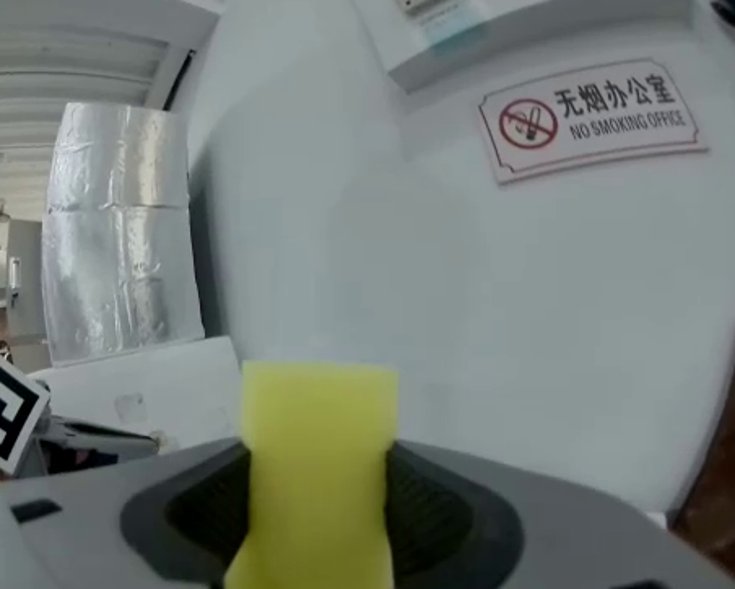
Of the spot at pixel (412, 487) and the spot at pixel (152, 139), the camera is farther from the spot at pixel (152, 139).
The z-distance from the camera to the spot at pixel (300, 282) is 17 in.
Straight-line distance, the spot at pixel (412, 487) to the spot at pixel (174, 165): 31 in.
The actual distance between the spot at pixel (420, 532) and the spot at pixel (152, 139) is close to 34 in.
The spot at pixel (249, 402) and the spot at pixel (425, 145) differ in depth, and the closer of them is the spot at pixel (249, 402).
The spot at pixel (174, 165) has a depth from the camera of 20 in.
